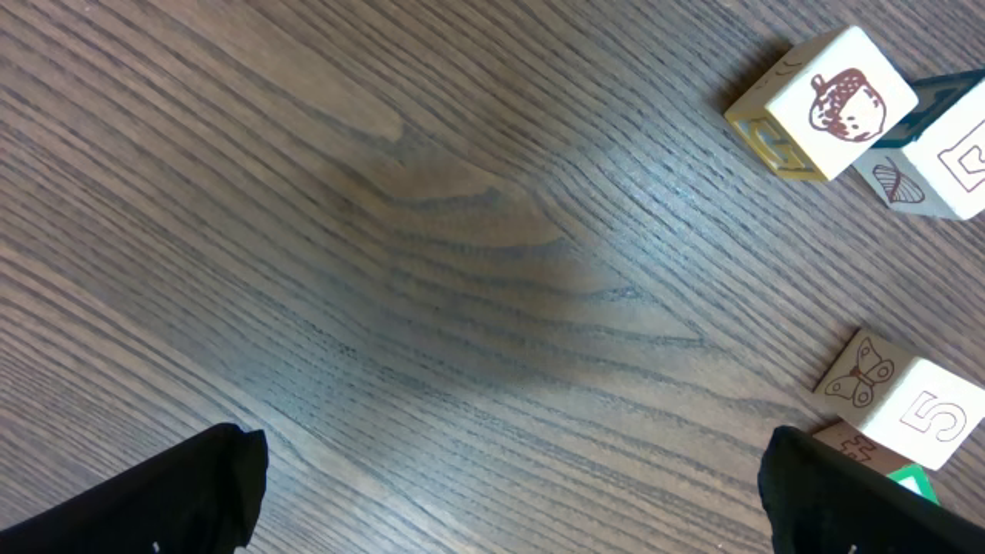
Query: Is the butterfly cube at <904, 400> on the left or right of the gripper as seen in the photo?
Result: right
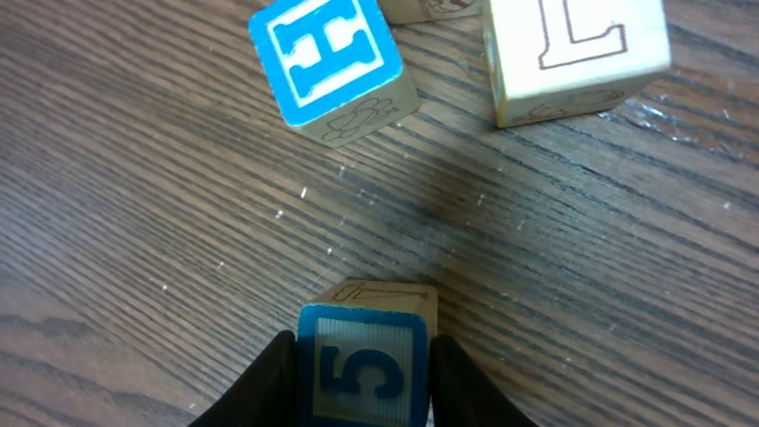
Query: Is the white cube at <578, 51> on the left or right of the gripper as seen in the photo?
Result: right
